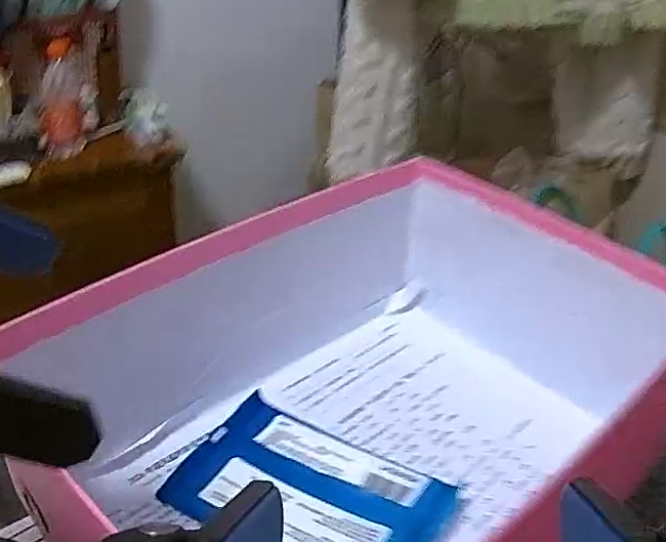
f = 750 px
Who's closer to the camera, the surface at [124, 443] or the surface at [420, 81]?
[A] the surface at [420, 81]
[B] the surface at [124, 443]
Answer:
B
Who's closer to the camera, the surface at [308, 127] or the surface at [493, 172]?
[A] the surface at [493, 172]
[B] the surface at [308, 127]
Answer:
A
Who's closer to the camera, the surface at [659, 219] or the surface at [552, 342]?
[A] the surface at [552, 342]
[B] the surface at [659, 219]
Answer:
A
